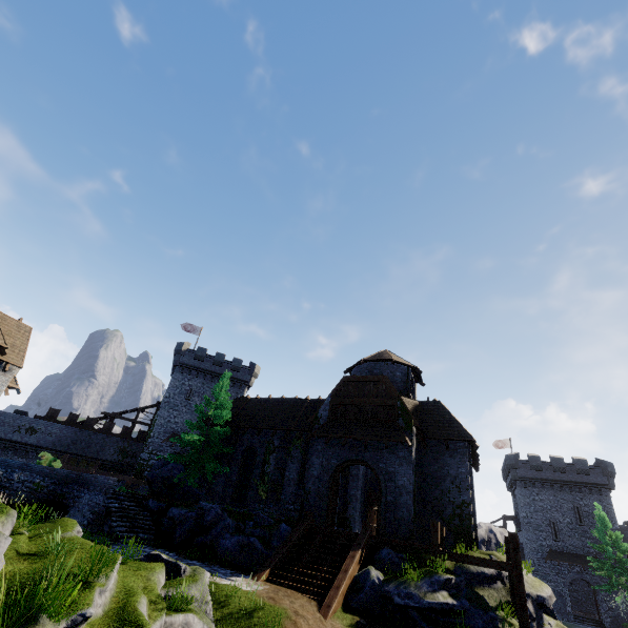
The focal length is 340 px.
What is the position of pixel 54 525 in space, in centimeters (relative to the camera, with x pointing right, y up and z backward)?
(-710, -584, -913)

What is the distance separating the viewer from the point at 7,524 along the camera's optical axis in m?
6.31

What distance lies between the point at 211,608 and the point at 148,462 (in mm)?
34751

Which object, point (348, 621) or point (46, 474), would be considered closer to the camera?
point (348, 621)

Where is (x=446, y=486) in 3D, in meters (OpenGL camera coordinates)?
(7.93, -10.44, -19.74)

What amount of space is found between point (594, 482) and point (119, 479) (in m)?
56.2

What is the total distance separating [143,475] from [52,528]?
34.2 meters

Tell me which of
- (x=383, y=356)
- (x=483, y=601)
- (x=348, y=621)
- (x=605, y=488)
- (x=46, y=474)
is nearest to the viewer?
(x=348, y=621)

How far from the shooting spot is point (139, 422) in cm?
4317

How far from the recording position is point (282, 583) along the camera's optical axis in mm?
12267

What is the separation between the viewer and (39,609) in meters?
5.57

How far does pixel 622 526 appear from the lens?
39897mm

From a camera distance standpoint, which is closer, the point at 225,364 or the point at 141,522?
the point at 141,522

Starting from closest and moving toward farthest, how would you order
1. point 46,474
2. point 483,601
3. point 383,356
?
point 483,601 < point 46,474 < point 383,356

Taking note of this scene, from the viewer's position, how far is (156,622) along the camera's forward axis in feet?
24.0

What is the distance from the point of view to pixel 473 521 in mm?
18794

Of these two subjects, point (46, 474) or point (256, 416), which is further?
point (256, 416)

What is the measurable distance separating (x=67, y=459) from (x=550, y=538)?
2257 inches

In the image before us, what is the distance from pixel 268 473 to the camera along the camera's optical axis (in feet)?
79.1

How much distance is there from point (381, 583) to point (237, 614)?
18.6 feet

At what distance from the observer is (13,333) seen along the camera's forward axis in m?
23.1

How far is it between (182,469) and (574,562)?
149 ft

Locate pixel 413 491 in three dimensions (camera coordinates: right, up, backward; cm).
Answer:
(540, -971, -1784)
